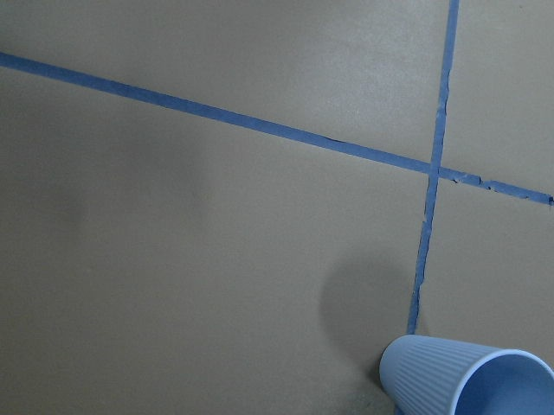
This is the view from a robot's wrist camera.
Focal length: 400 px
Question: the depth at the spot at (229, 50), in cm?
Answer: Maybe 33 cm.

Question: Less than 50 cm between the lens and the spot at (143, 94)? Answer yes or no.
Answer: Yes

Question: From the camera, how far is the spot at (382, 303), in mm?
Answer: Somewhere near 338 mm.

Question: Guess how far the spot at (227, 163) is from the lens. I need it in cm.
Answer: 32 cm, roughly.

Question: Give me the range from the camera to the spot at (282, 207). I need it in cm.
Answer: Roughly 32 cm from the viewpoint.

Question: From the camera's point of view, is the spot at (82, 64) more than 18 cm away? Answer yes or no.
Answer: Yes

